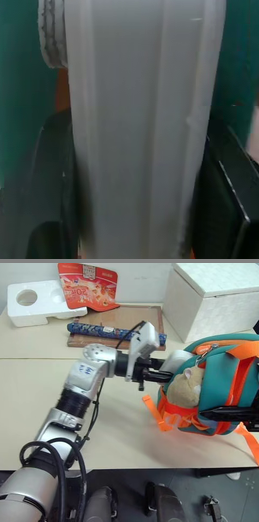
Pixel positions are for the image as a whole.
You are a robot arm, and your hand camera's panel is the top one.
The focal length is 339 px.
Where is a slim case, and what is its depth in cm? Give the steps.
Position in the image: (142, 101)
Opposite edges: (72, 114), (208, 114)
Size in pixels = 208 − 72 = 136 px
True size ≈ 2.6 cm
Distance = focal length × true size / size in pixels = 339 × 2.6 / 136 = 6.5 cm
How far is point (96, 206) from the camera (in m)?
0.07
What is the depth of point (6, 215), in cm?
5.9
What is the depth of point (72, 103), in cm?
6.6
